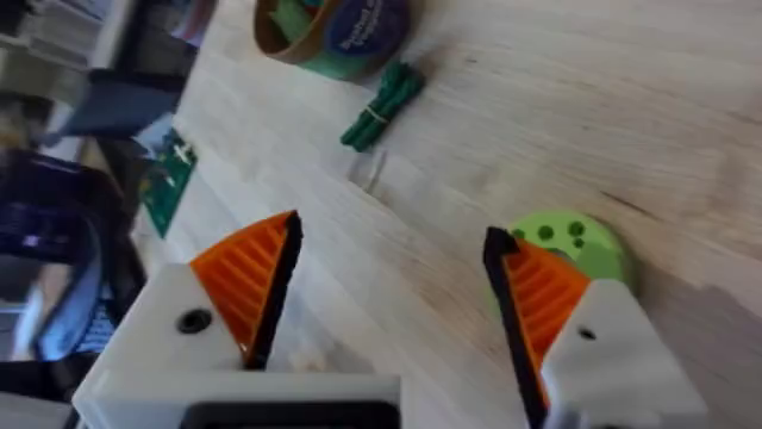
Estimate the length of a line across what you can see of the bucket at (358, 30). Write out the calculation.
True span ≈ 14.9 cm
Edge pixels: (256, 39), (404, 39)
Apparent span = 404 − 256 = 148 px
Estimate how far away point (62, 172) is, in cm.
144.3
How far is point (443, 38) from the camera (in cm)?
39.3
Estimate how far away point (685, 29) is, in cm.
25.8
